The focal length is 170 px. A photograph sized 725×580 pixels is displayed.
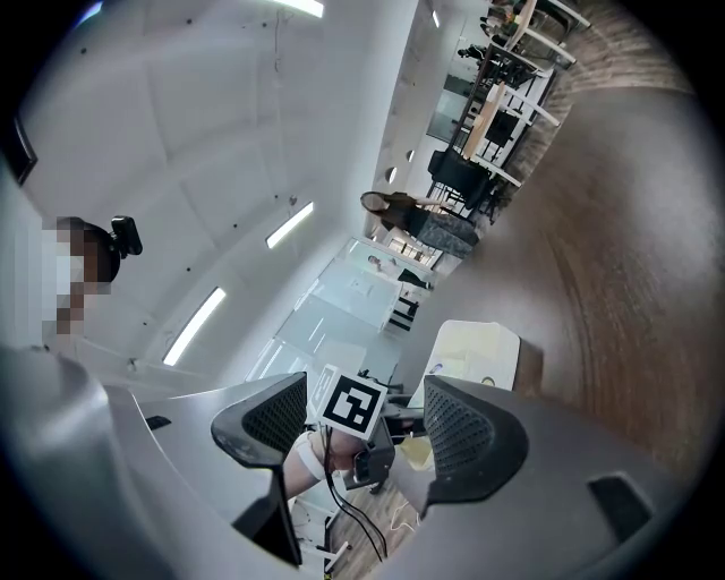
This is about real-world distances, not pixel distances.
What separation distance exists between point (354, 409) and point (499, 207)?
8.658ft

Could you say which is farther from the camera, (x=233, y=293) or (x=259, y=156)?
(x=233, y=293)

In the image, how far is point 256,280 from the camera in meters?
3.23

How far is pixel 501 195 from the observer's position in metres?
1.71

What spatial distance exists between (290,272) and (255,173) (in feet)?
6.56

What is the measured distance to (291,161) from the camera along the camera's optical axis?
2757 millimetres

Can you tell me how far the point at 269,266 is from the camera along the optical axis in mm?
3404

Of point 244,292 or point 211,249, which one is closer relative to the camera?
point 211,249

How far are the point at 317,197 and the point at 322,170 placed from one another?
68.8 cm

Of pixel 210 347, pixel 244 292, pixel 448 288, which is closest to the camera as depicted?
pixel 448 288

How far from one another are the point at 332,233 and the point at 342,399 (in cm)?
439.9

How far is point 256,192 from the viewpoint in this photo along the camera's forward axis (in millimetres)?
2472

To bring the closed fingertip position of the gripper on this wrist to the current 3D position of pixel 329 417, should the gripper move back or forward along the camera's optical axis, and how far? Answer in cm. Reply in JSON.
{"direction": "forward", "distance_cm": 6.6}

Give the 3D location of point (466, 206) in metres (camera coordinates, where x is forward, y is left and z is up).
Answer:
(1.899, -1.327, 1.102)

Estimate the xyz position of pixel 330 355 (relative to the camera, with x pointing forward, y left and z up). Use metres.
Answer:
(0.636, 0.129, -0.246)

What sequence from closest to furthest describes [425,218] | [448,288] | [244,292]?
[448,288]
[425,218]
[244,292]

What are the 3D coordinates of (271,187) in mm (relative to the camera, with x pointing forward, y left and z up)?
(2707, 1732, 1958)

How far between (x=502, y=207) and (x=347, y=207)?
3.29 m

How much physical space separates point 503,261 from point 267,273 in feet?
12.53

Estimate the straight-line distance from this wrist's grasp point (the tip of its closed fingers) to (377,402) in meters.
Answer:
0.11

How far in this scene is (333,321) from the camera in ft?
10.34

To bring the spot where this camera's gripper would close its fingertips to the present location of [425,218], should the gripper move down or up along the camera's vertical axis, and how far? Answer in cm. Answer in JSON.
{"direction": "up", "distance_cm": 77.6}

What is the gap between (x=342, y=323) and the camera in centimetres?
316.0

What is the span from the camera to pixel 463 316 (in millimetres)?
460

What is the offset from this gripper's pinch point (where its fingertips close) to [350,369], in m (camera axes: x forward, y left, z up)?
(0.475, 0.040, -0.227)

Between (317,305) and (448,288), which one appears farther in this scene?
(317,305)

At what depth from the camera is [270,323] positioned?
9.551ft
